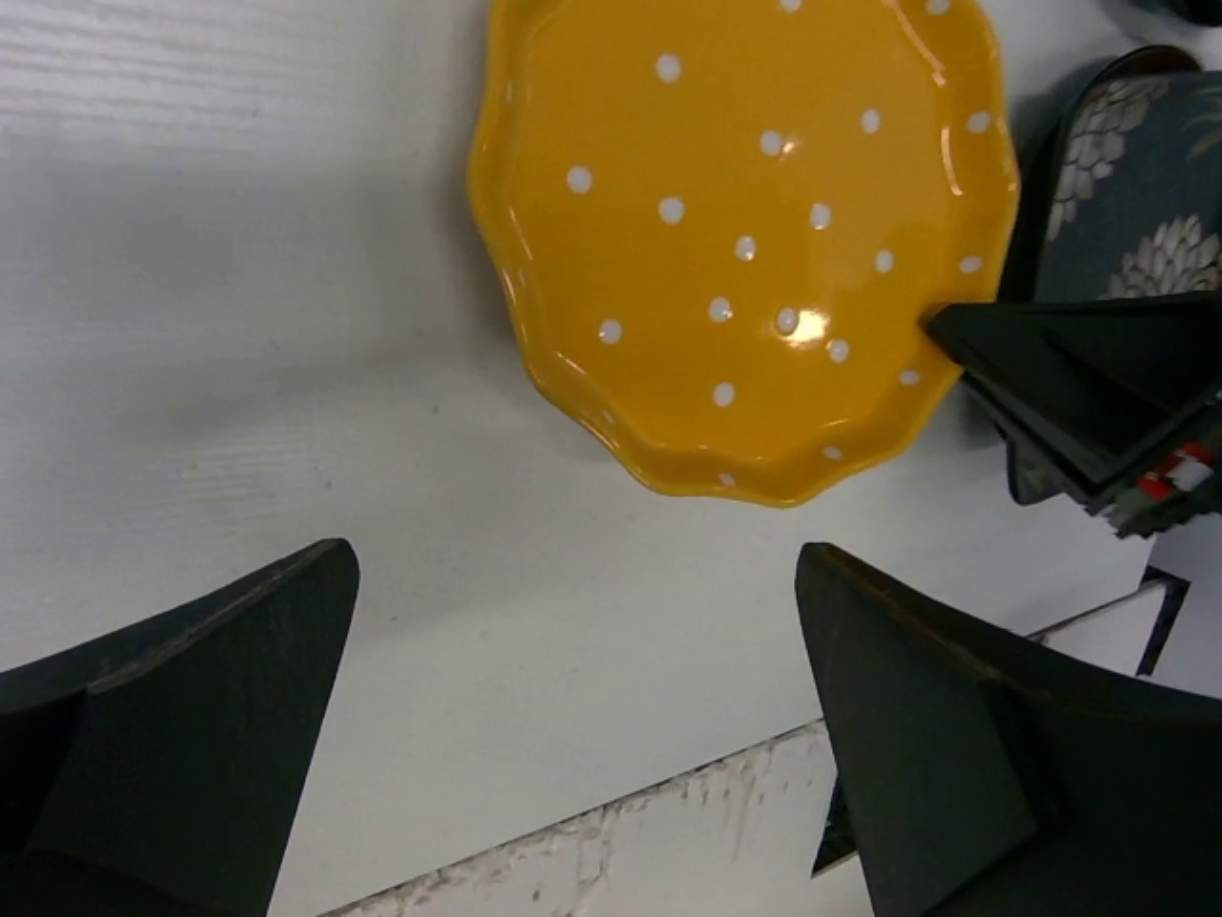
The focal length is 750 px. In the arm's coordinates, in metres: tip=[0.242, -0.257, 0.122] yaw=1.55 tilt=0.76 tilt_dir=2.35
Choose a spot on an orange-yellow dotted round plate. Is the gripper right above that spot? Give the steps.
Orange-yellow dotted round plate: at (732, 195)
Spot straight below the gripper: (402, 423)
Offset right in the picture ≈ 0.100 m
Offset up in the picture ≈ 0.066 m
Picture right, in the arm's axes = (cos(yaw), sin(yaw)) = (cos(1.55), sin(1.55)) = (0.021, 1.000)
Picture up, in the arm's axes = (-sin(yaw), cos(yaw)) = (-1.000, 0.021)
Move = offset right × picture right + offset up × picture up = 0.100 × (0.021, 1.000) + 0.066 × (-1.000, 0.021) = (-0.064, 0.101) m
New position = tip + move = (0.242, -0.257) + (-0.064, 0.101) = (0.178, -0.156) m
Length of the move = √((-0.064)² + 0.101²) = 0.120 m
Lined up (within 0.02 m)? 0.120 ≥ 0.02, so no
